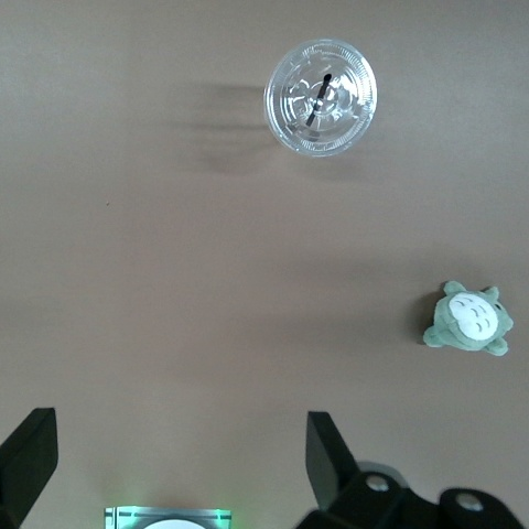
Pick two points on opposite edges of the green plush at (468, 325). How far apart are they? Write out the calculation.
Actual span: about 7.6 cm
Edges: (465, 350), (473, 291)
Span in the image = sqrt((473 - 465)^2 + (350 - 291)^2) = 60 px
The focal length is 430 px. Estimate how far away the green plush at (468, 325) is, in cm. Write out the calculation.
Distance from the camera = focal length * actual span / span in the image = 430 * 7.6 / 60 = 54.5 cm
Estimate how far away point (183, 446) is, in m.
0.621
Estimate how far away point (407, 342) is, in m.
0.592
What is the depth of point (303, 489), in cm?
64.9
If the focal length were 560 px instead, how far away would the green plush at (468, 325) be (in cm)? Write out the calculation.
Distance from the camera = focal length * actual span / span in the image = 560 * 7.6 / 60 = 70.9 cm
